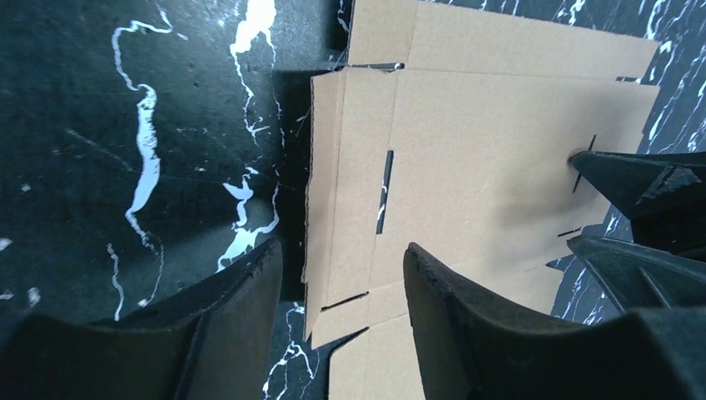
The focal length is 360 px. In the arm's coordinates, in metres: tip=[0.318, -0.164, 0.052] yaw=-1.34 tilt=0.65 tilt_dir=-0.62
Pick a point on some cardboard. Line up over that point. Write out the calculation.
Cardboard: at (486, 112)
Spot straight below the gripper: (305, 211)
Offset right in the image: about 0.116 m
Offset up in the image: about 0.038 m
Image right, in the arm's axes = (cos(yaw), sin(yaw)) = (cos(-1.34), sin(-1.34)) = (0.229, -0.973)
Image up, in the arm's axes = (-sin(yaw), cos(yaw)) = (0.973, 0.229)
Move = offset right * image right + offset up * image up = 0.116 * (0.229, -0.973) + 0.038 * (0.973, 0.229) = (0.064, -0.104) m
New position = tip + move = (0.318, -0.164) + (0.064, -0.104) = (0.382, -0.268) m
Length of the move = sqrt(0.064^2 + (-0.104)^2) = 0.122 m
Lined up before moving (within 0.02 m)? 0.122 >= 0.02, so no
